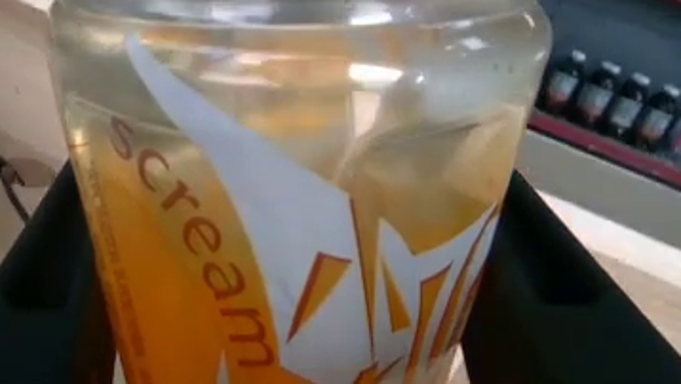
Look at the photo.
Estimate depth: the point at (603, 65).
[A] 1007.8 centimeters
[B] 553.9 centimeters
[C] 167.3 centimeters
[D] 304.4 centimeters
[C]
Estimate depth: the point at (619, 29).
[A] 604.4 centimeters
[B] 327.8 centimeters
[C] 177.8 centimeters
[C]
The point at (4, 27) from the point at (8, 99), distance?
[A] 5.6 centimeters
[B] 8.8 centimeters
[A]
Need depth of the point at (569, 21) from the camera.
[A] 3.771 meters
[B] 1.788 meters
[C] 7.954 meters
[B]
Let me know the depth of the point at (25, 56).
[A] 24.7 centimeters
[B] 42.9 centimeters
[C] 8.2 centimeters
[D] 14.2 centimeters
[B]
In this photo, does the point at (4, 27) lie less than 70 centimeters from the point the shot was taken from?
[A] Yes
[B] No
[A]
